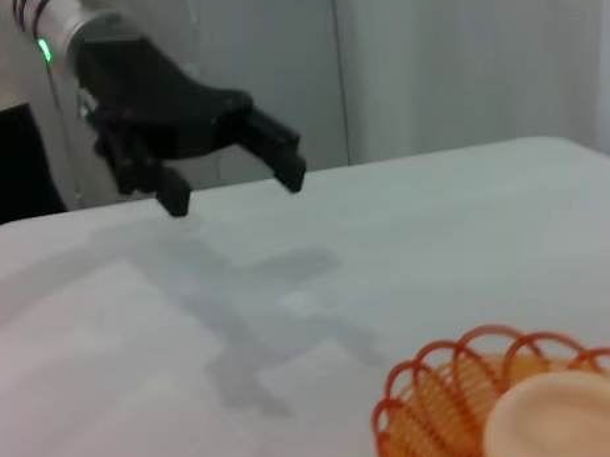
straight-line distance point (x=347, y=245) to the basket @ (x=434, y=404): 309 mm
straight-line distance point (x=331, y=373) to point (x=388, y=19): 1461 mm
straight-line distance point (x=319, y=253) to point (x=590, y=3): 707 mm
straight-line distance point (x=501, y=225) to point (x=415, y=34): 1098 mm
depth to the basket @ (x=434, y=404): 366 mm
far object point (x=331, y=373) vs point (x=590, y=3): point (x=590, y=3)
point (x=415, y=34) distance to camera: 1695 mm
